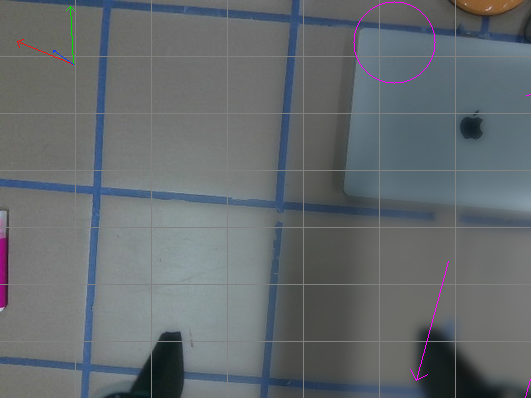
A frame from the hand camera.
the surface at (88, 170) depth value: 0.502 m.
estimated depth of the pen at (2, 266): 0.502 m.
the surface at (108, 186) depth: 0.503 m.
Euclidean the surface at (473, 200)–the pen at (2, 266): 0.618 m.
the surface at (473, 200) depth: 0.496 m.
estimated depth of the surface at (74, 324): 0.514 m.
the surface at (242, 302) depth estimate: 0.513 m.
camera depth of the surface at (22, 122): 0.497 m.
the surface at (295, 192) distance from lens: 0.504 m.
